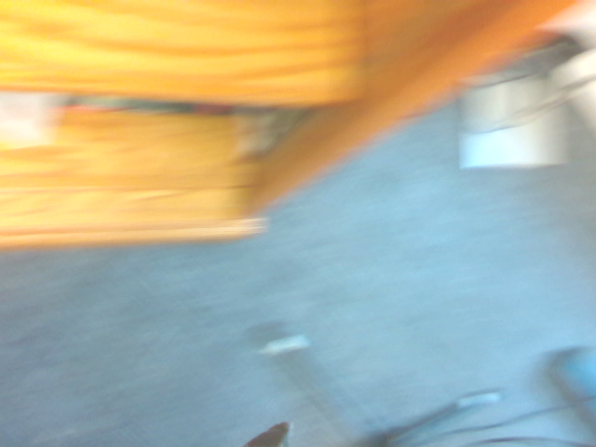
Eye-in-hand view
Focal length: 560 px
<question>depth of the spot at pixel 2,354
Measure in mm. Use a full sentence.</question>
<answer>The spot at pixel 2,354 lies at roughly 598 millimetres from the camera.</answer>
